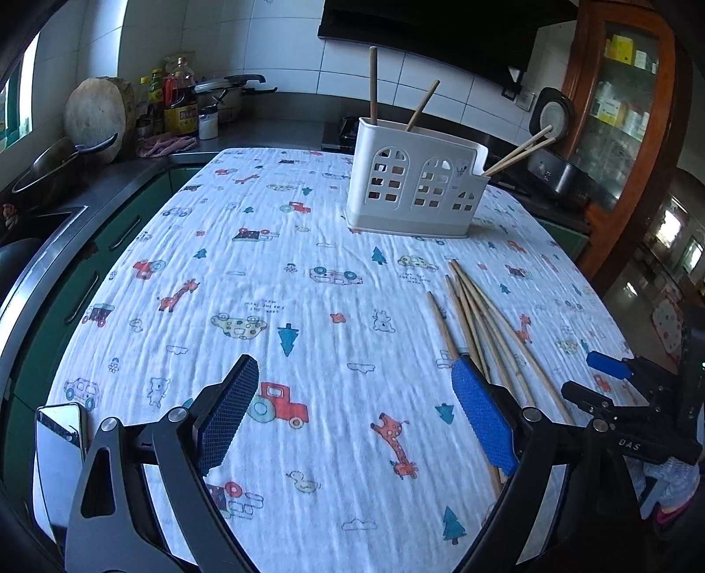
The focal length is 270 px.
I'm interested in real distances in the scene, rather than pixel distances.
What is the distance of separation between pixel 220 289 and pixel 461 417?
252 millimetres

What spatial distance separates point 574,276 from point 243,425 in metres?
0.582

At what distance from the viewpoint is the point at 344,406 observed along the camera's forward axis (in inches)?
7.45

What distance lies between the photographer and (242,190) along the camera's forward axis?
408 millimetres

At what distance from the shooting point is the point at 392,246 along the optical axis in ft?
1.153

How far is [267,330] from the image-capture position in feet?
0.744

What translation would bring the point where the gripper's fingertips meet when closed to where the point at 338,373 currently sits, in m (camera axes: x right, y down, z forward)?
(-0.014, 0.036, 0.078)

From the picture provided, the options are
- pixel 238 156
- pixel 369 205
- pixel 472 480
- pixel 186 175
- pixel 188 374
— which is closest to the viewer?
pixel 472 480

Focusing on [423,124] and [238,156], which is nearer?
[238,156]

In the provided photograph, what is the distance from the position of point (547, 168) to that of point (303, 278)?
111.6 cm

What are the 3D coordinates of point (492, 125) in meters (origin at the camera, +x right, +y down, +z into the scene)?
(0.667, -0.773, 1.035)

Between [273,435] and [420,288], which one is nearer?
[273,435]

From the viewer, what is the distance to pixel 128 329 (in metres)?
0.190

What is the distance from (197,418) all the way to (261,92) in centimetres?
113.3

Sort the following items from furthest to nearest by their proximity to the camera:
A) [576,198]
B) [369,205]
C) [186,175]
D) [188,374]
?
1. [576,198]
2. [186,175]
3. [369,205]
4. [188,374]

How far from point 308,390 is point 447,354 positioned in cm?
13.0

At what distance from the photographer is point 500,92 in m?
0.907

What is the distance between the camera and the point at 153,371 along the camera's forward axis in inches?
6.70

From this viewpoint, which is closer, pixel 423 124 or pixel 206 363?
pixel 206 363

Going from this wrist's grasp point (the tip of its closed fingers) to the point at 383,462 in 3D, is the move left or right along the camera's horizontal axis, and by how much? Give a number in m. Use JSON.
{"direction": "right", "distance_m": 0.020}

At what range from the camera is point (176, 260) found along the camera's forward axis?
26.6 centimetres

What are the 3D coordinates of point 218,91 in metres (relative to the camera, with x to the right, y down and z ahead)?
(-0.488, -0.689, 0.694)

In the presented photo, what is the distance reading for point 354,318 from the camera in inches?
9.96

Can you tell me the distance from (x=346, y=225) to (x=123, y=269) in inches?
11.97

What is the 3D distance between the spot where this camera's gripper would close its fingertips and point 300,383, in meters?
0.089

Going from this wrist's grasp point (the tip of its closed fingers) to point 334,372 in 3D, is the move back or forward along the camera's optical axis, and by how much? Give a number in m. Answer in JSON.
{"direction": "forward", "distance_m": 0.079}

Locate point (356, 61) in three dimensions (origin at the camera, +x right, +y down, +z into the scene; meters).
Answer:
(0.002, -0.916, 0.838)
